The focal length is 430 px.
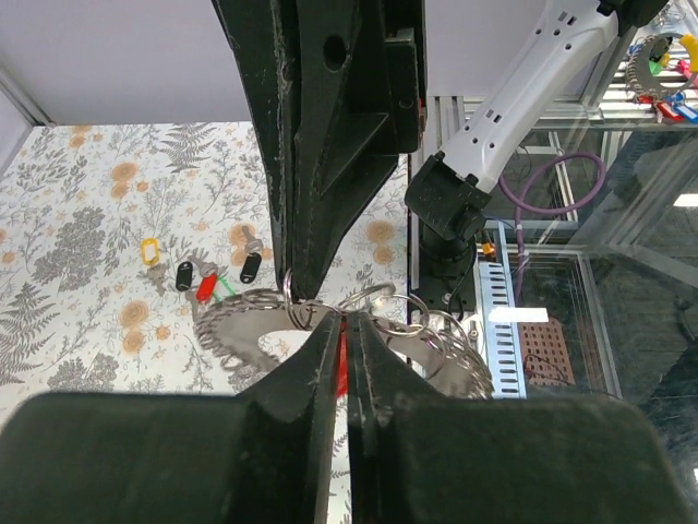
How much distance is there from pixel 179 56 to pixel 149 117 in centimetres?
16.5

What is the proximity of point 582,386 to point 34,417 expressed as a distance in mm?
551

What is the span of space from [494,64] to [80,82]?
733mm

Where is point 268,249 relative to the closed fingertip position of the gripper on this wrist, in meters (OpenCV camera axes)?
(-0.115, -0.045, 0.459)

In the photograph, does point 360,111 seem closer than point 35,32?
Yes

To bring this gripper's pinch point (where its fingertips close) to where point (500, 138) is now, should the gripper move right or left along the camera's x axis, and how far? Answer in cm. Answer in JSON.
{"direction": "right", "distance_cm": 15.6}

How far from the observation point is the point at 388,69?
15.6 cm

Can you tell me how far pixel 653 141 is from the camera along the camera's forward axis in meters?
0.663

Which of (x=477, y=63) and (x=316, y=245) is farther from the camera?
(x=477, y=63)

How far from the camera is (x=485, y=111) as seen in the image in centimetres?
44.1

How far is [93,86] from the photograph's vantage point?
0.768 m

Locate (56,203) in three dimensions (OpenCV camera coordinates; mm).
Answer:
(-485, -105, 688)

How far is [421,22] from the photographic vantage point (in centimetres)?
15.2

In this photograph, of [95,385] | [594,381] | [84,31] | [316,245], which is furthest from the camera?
[84,31]

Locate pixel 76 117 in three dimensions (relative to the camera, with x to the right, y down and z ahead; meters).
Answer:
(-0.543, -0.297, 0.829)

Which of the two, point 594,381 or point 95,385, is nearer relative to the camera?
point 594,381

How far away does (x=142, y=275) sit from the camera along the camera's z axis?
601 millimetres

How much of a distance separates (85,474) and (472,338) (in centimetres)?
51.7

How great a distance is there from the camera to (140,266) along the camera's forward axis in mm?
610

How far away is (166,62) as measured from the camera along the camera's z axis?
0.718m

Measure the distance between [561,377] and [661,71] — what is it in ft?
1.971

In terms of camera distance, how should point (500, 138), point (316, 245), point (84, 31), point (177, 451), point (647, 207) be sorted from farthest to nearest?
point (84, 31), point (647, 207), point (500, 138), point (316, 245), point (177, 451)

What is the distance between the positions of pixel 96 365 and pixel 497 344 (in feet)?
1.655

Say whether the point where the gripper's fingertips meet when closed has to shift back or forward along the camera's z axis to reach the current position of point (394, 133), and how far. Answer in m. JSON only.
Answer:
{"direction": "forward", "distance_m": 0.026}

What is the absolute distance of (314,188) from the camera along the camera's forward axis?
0.139 m

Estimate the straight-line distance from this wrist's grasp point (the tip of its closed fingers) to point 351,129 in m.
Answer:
0.074

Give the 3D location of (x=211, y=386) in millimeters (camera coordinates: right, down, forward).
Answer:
(-170, 144, 512)
